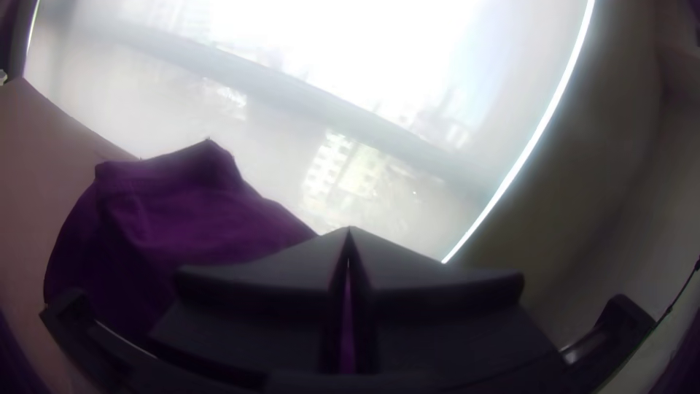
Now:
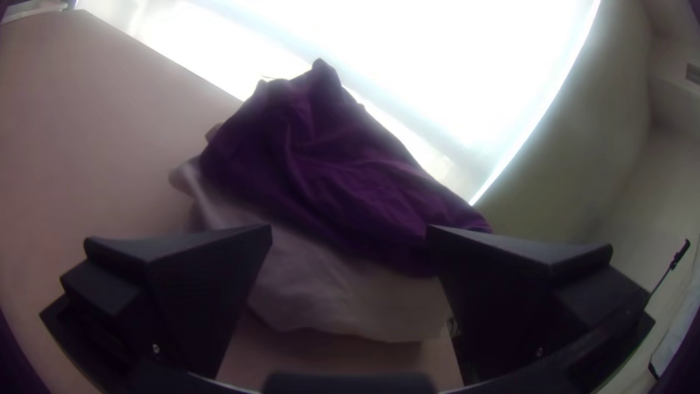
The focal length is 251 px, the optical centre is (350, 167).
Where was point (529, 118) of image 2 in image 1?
[538, 116]
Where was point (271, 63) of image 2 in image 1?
[194, 101]
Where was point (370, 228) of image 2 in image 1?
out of view
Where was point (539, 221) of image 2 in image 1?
[555, 244]
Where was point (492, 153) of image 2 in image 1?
[496, 167]
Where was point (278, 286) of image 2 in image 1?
out of view
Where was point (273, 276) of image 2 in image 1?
out of view
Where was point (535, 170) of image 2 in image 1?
[549, 182]
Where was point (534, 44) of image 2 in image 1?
[537, 18]
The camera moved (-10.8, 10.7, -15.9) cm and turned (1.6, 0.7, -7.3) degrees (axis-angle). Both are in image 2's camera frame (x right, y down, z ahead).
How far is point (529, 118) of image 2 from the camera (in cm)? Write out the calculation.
Match in image 1: (538, 116)
Lens distortion: too large to triangulate
Estimated depth ≈ 66.4 cm
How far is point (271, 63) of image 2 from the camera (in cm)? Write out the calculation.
Match in image 1: (194, 101)
Lens distortion: too large to triangulate
Estimated depth ≈ 60.7 cm
